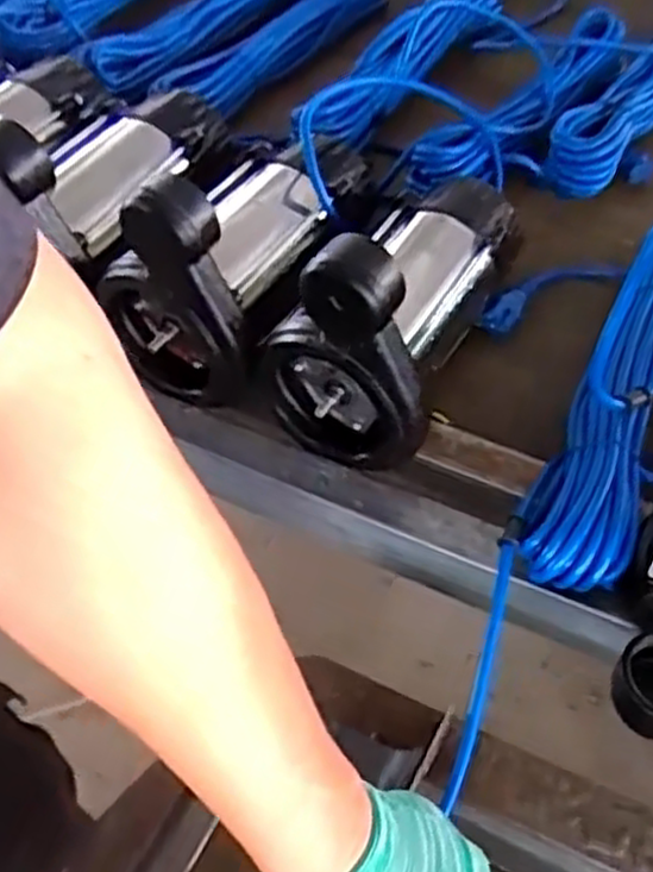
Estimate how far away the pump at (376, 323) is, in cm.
60.0
